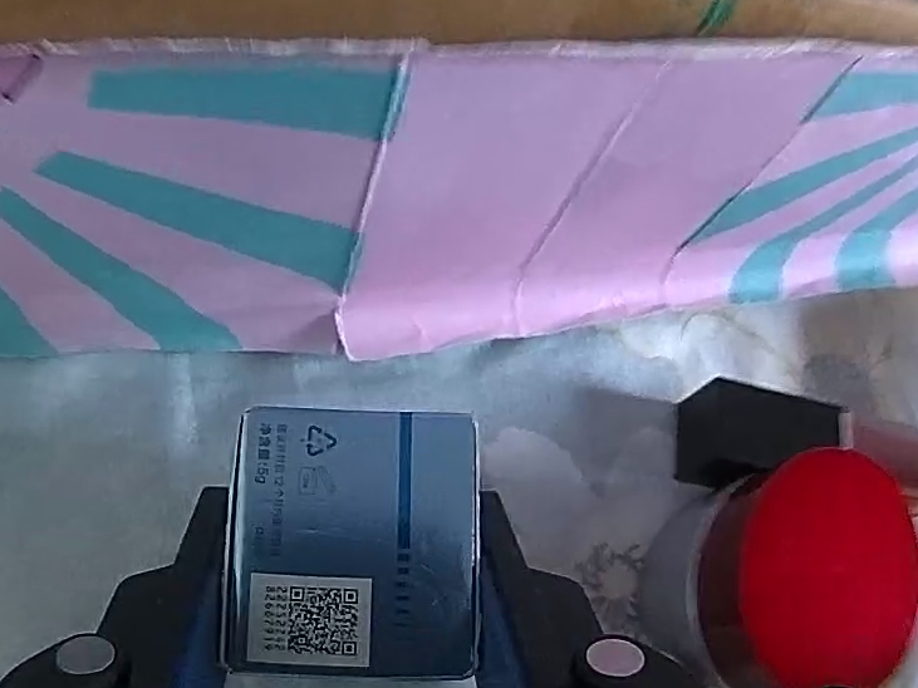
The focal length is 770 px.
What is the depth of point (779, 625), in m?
0.11
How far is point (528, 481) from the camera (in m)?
0.17
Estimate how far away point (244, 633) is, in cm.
9.9
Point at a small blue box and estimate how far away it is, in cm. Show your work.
Position in the image: (353, 510)
Endpoints: (349, 672), (358, 411)
Apparent size = sqrt((358 - 349)^2 + (672 - 411)^2) = 261 px
Physical size ≈ 3.7 cm
Distance = focal length * physical size / apparent size = 770 * 3.7 / 261 = 10.9 cm
